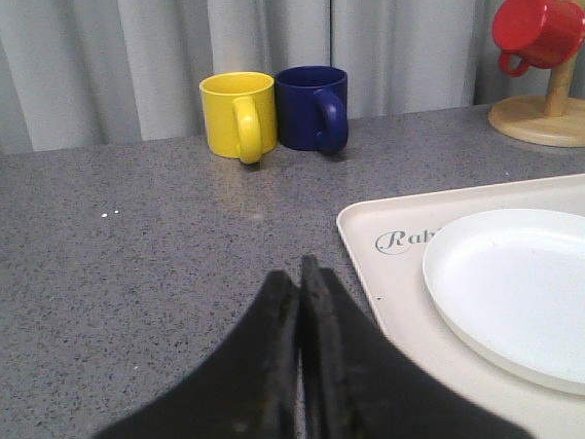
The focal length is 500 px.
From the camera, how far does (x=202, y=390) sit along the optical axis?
0.070m

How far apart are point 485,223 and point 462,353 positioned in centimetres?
13.7

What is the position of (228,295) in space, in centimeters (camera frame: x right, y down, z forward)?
(-4.9, 5.8, 39.2)

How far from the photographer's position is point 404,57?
65.8cm

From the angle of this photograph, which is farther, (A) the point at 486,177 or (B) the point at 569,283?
(A) the point at 486,177

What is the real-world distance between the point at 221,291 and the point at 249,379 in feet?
1.080

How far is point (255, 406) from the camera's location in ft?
0.216

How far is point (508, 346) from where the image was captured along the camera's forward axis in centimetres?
33.0

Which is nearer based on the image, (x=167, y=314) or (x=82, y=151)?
(x=167, y=314)

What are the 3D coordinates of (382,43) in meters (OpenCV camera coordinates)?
(0.118, -0.228, 0.643)

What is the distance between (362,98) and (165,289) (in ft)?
1.316

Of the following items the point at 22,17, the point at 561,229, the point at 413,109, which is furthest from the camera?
the point at 413,109

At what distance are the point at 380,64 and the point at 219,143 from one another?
242mm

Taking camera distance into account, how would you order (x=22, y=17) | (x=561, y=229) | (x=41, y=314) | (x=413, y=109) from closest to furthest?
(x=41, y=314) < (x=561, y=229) < (x=22, y=17) < (x=413, y=109)

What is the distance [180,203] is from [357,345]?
0.453 metres

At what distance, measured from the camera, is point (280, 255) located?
43.2 centimetres

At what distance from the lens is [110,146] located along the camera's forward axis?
2.148ft

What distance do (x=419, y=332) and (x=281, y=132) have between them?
341mm

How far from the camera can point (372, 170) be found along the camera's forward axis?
0.556 metres

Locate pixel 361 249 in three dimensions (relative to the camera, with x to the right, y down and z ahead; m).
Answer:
(0.059, 0.025, 0.432)

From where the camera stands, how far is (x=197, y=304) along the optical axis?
38.5 cm

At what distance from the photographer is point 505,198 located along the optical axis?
48.3 centimetres

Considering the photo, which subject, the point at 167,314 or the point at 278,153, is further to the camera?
the point at 278,153
